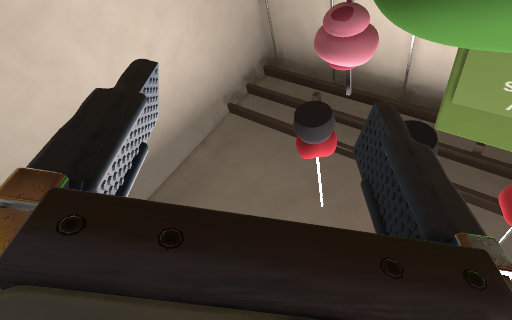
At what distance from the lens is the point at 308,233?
0.07 metres

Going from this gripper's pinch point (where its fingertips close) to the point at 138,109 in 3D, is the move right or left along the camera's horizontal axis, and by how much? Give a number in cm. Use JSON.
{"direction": "left", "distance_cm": 4.3}

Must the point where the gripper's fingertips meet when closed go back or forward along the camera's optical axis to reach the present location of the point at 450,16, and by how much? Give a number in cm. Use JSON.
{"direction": "forward", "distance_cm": 39.6}

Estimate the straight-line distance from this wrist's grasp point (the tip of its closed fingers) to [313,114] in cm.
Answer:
216.4

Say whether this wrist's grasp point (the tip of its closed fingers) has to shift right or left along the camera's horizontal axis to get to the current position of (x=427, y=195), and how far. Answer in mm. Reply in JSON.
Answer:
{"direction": "right", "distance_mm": 49}

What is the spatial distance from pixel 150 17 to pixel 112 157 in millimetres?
3844

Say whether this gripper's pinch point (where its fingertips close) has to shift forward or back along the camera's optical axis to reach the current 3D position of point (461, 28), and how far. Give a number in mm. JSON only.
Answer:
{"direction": "forward", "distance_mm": 417}

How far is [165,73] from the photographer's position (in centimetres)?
388.6

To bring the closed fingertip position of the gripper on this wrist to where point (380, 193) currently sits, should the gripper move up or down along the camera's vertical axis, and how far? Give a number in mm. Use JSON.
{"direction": "down", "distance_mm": 36}

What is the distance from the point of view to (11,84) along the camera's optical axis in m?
2.69

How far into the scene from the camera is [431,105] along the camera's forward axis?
4294 millimetres

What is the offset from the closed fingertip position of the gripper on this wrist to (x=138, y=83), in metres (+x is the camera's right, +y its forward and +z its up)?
(-0.047, -0.030, 0.005)

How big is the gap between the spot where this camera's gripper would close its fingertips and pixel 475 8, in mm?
534

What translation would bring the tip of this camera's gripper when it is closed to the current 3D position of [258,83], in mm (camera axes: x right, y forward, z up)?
(37, 5242, 1222)

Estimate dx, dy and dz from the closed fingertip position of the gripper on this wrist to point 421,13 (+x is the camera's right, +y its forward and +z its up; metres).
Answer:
(0.286, 0.428, 0.233)

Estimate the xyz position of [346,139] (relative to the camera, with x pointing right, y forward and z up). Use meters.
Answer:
(1.178, 4.313, 0.267)

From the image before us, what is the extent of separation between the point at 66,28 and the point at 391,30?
3.40 metres

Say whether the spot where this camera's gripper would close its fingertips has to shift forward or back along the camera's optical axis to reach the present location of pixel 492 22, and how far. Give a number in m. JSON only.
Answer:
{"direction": "forward", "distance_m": 0.376}

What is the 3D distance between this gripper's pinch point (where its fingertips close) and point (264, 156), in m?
4.27

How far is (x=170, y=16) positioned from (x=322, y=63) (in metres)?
2.28
